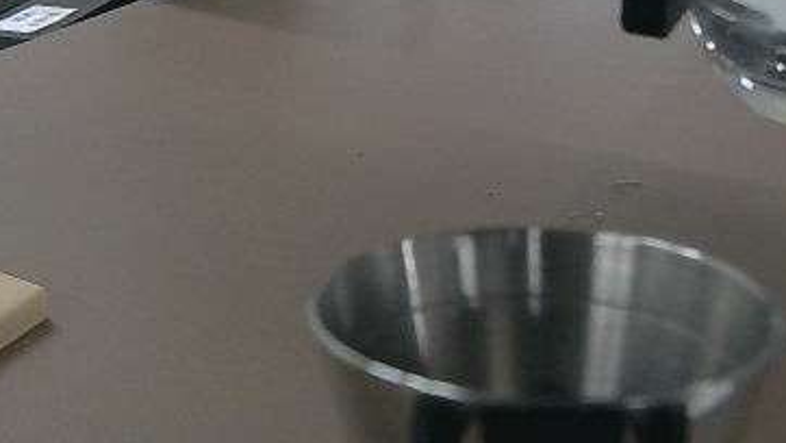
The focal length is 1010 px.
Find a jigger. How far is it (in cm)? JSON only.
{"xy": [485, 426], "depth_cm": 8.3}
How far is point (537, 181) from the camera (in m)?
0.623
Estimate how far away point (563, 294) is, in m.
0.110
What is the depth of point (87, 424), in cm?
40.7
